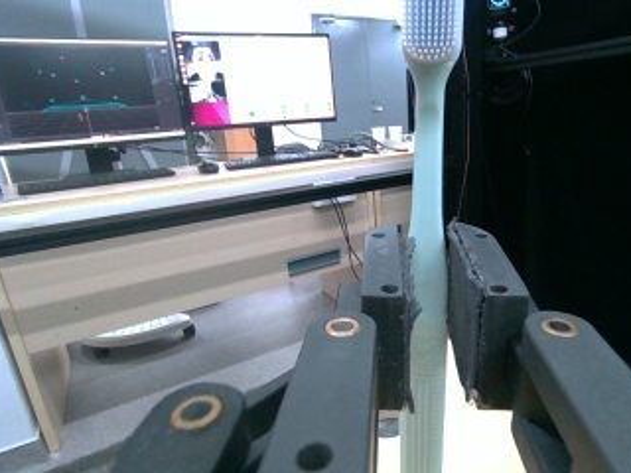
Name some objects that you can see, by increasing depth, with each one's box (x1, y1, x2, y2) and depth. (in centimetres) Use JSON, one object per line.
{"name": "black keyboard", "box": [18, 168, 175, 195], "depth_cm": 144.7}
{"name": "black computer monitor", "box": [174, 32, 337, 156], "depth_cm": 166.8}
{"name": "black keyboard", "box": [225, 150, 339, 171], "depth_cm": 171.1}

